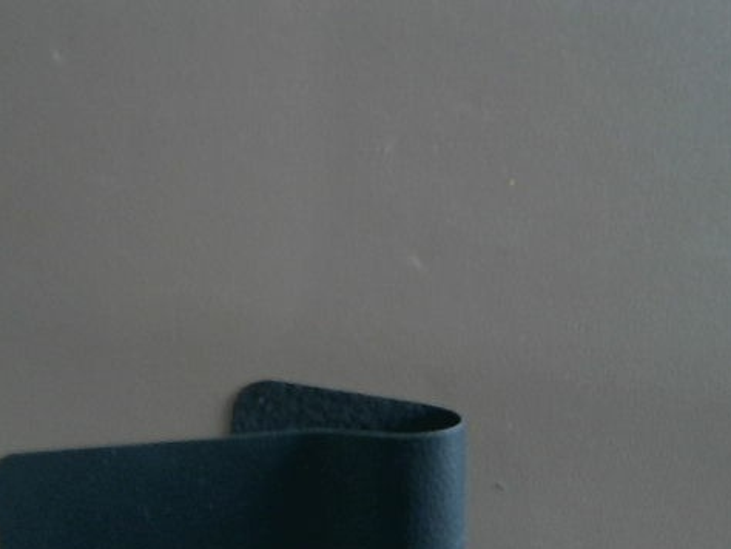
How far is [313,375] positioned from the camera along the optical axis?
190 mm

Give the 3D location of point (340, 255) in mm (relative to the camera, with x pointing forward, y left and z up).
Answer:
(185, 7, 5)

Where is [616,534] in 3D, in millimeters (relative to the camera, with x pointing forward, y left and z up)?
(185, -64, -66)

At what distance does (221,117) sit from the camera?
0.184 metres

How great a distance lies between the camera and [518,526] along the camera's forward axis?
18.8cm

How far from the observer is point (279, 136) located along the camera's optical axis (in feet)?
0.600

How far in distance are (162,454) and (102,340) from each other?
0.036m

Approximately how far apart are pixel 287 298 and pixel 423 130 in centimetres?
5.6

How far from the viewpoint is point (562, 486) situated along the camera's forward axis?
0.185 metres

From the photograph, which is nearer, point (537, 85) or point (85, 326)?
point (537, 85)

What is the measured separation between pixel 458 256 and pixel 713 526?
92mm

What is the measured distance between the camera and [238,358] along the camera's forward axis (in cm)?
19.2

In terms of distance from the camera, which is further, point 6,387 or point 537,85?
point 6,387

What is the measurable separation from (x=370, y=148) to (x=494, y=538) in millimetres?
107

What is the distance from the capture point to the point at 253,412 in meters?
0.192

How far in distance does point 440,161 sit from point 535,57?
0.108ft

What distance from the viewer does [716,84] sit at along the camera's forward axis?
6.62 inches

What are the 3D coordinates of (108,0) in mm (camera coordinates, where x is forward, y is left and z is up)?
(184, 67, 72)

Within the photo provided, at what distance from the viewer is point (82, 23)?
18.6cm

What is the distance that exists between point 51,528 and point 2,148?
109 millimetres
